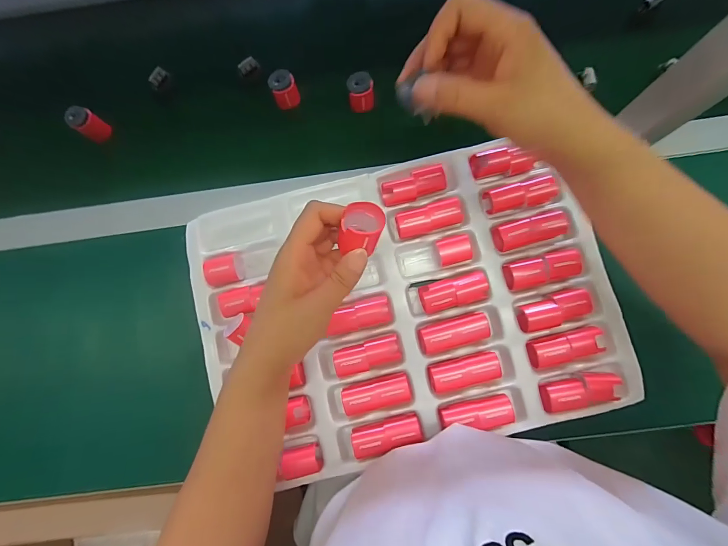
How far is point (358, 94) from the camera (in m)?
0.43
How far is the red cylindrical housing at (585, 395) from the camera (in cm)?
36.9
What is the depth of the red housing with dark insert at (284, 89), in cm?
44.8
